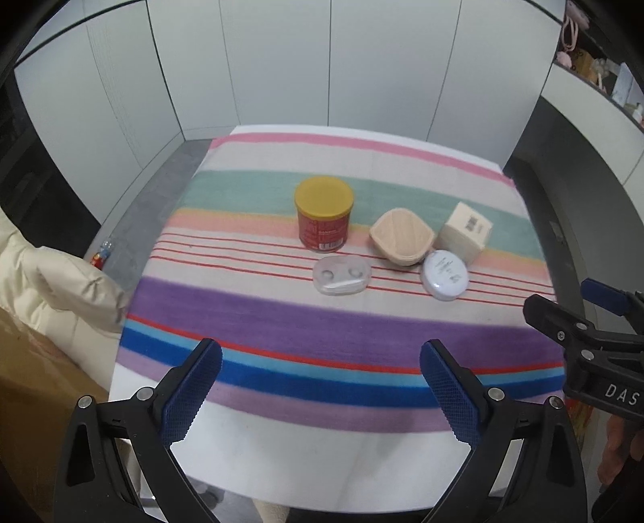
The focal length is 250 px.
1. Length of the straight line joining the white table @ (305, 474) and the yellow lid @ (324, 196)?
Approximately 25.5 centimeters.
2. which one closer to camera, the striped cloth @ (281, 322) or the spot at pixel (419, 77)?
The striped cloth @ (281, 322).
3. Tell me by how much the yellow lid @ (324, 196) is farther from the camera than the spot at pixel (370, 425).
Approximately 4.2 centimeters.
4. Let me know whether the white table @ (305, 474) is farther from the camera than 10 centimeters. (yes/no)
Yes.
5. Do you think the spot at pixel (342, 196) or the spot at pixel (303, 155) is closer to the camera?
The spot at pixel (342, 196).
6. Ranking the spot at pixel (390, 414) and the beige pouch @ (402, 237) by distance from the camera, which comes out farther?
The beige pouch @ (402, 237).
